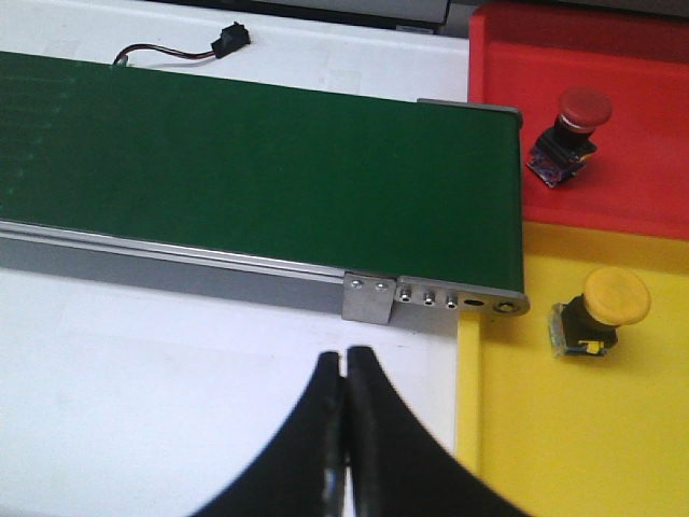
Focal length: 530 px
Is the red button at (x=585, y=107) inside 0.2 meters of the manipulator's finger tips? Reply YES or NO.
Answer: NO.
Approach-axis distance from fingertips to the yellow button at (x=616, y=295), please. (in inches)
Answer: 7.1
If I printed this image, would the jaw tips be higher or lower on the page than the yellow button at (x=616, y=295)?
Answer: Lower.
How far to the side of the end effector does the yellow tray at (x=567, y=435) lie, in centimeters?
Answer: right by 14.2
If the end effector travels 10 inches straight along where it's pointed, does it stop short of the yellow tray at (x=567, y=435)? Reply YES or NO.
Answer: NO.
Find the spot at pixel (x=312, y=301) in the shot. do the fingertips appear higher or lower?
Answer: Lower.
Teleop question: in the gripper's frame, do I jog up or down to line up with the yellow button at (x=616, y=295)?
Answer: down
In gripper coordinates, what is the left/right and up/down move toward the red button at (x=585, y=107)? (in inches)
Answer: right by 6.9 and up by 1.2
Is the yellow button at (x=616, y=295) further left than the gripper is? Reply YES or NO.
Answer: NO.
